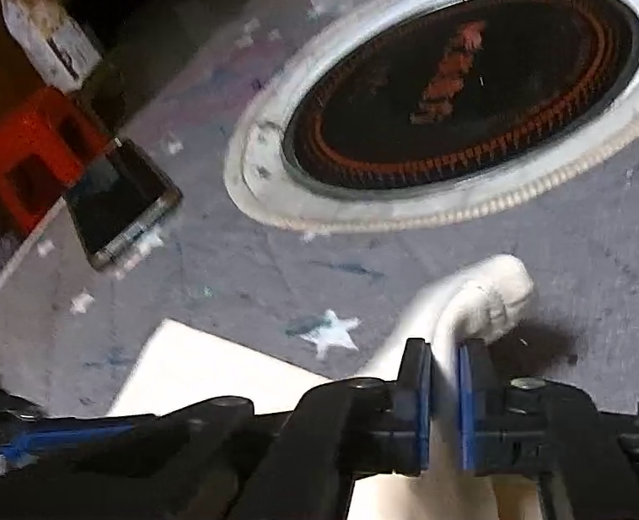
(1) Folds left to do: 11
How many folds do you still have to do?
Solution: 11 folds
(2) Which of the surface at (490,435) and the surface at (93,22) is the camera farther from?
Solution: the surface at (93,22)
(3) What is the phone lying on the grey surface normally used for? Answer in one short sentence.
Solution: It is normally used for making calls and sending messages.
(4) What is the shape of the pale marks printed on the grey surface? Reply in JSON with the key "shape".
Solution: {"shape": "star"}
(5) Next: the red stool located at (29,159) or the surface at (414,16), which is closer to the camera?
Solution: the surface at (414,16)
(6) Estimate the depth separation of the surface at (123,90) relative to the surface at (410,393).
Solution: 224.5 centimetres
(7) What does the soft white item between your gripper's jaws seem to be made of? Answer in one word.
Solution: Fabric
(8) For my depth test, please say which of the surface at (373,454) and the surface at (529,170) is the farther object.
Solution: the surface at (529,170)
